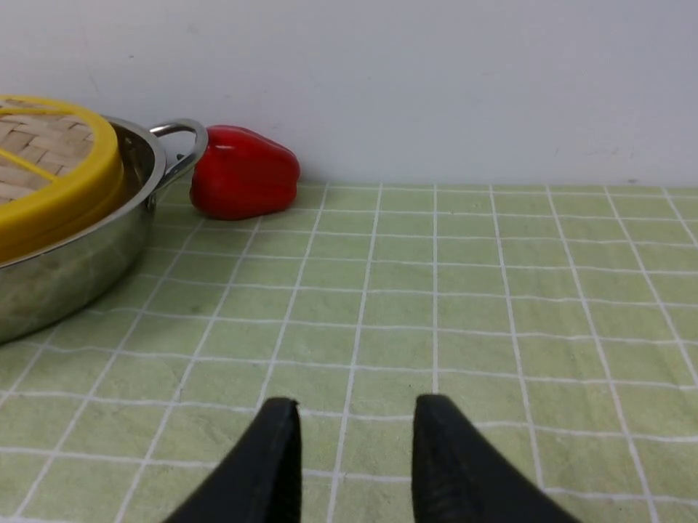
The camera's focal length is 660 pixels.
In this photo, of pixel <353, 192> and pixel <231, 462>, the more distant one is pixel <353, 192>.
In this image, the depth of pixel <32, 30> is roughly 55.4 cm.
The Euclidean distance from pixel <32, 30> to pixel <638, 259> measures 51.4 cm.
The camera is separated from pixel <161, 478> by 32.5 cm.
